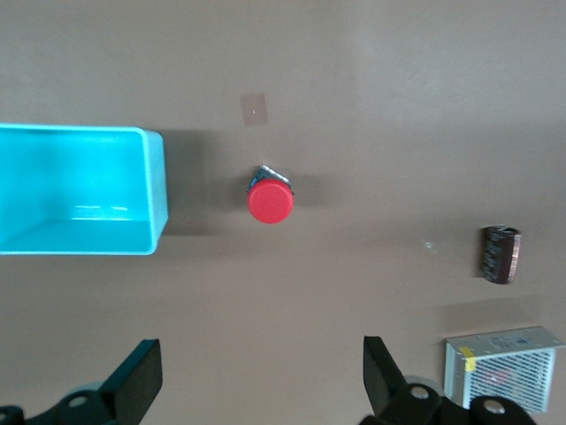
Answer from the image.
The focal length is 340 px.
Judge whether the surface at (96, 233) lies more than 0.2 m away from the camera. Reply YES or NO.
YES
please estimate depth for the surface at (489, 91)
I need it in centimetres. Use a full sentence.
The surface at (489, 91) appears at a camera distance of 34.7 cm.
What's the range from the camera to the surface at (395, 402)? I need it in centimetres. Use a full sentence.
The camera is separated from the surface at (395, 402) by 10.1 cm.
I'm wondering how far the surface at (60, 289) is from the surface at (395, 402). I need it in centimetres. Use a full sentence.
The 3D distance between the surface at (395, 402) and the surface at (60, 289) comes to 39.4 cm.
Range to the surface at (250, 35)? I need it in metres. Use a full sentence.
The z-distance from the camera to the surface at (250, 35) is 0.317 m.
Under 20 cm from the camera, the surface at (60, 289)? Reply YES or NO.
NO
